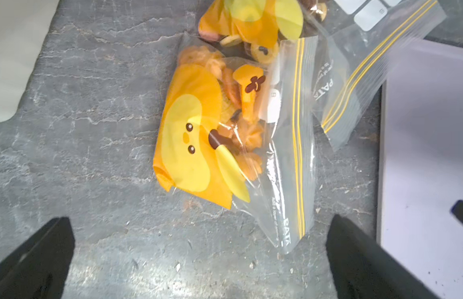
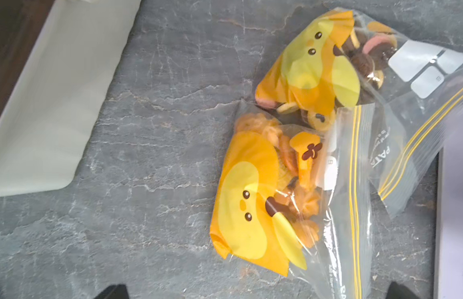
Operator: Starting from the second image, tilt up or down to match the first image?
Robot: Down.
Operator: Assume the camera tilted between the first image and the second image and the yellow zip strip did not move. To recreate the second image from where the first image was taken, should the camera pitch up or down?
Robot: Up.
